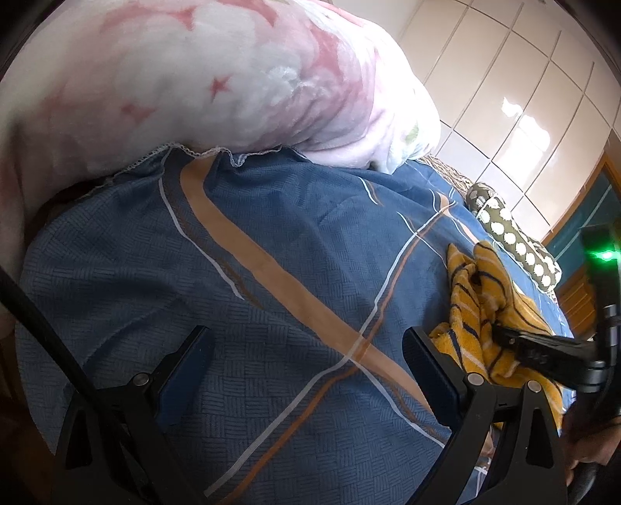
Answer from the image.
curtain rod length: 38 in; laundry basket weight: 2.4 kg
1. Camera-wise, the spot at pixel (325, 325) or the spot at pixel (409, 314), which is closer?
The spot at pixel (325, 325)
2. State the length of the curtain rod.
The curtain rod is 38 in long.
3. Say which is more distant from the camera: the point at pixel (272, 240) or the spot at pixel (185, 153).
The point at pixel (272, 240)
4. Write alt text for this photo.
Black grippers over a bed with a blue patterned sheet, a fluffy pink and white blanket and a yellow striped cloth.
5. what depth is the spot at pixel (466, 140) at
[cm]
159.1 centimeters
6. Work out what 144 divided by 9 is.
144 divided by 9 is 16.
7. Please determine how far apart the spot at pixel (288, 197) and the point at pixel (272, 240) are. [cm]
6.0 centimeters
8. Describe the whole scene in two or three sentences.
A bed is covered with a blue sheet patterned with orange, brown and white lines, and a fluffy pink and white blanket with stars lies on it. A crumpled mustard-yellow striped cloth and a green cushion with white dots are further along the bed, near a wall of pale tiles. Black gripper jaws reach in from the bottom of the view, and another black device with a green light is held by a hand on the right.
